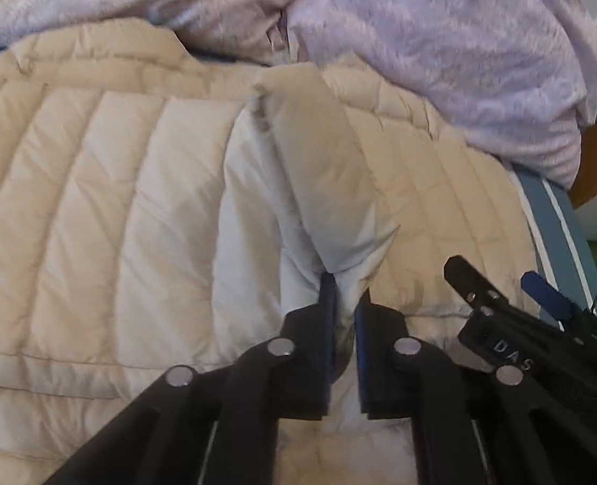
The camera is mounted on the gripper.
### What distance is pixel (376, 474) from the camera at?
15.2 cm.

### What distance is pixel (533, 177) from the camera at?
44.5 cm.

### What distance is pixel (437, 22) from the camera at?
25.6 cm.

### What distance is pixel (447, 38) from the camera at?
26.7 cm.

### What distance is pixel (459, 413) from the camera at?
5.3 cm.

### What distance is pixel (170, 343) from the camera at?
15.1 cm.

